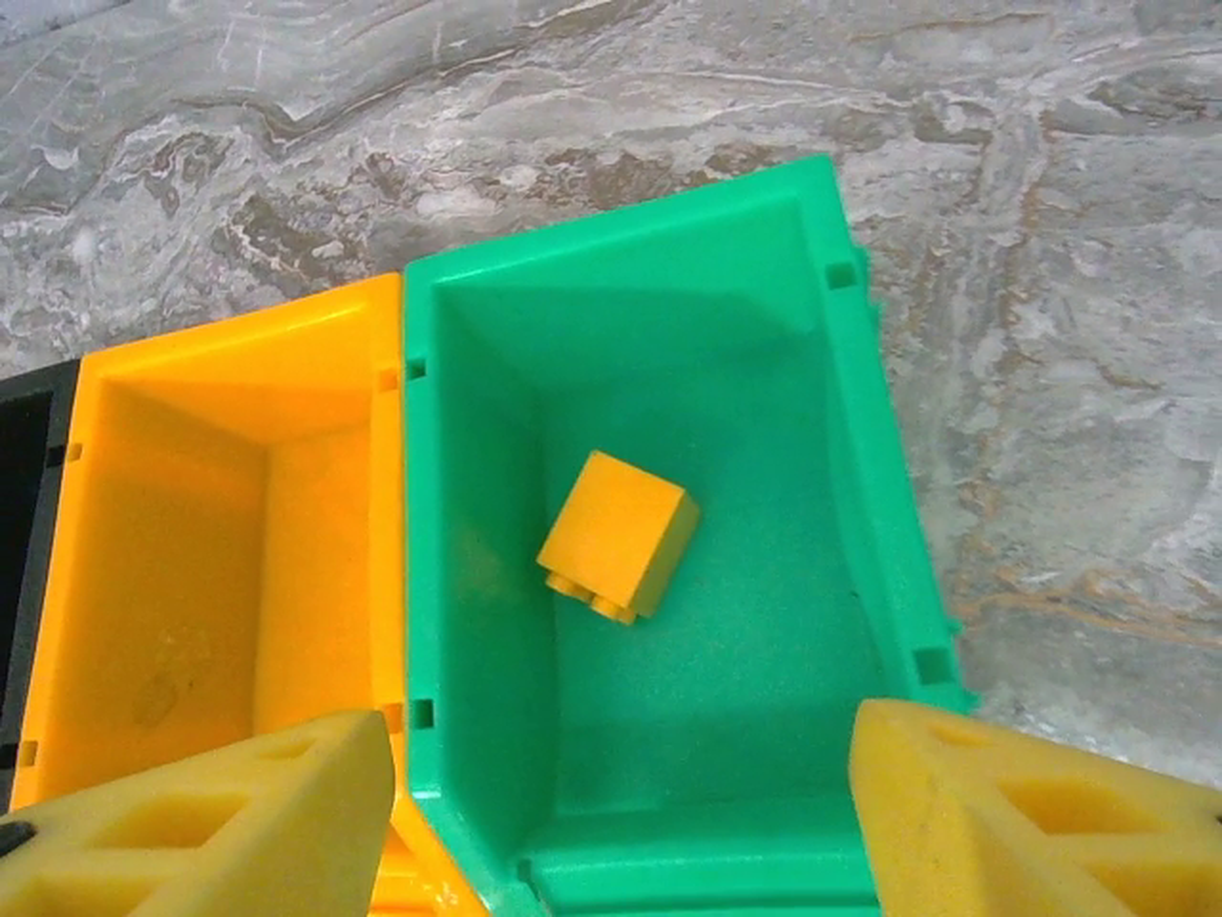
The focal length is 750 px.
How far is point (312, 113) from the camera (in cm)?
36.1
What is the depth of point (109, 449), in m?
0.228
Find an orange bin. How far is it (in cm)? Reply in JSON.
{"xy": [222, 610], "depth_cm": 25.6}
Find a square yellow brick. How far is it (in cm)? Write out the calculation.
Pixel: (613, 549)
Opposite edges: (587, 602), (651, 474)
Span in pixels = sqrt((651 - 587)^2 + (602 - 474)^2) = 143 px
True span ≈ 4.2 cm
Depth = focal length * true span / span in pixels = 750 * 4.2 / 143 = 22.0 cm
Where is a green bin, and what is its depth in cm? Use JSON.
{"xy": [604, 765], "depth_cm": 23.1}
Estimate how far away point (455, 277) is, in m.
0.207
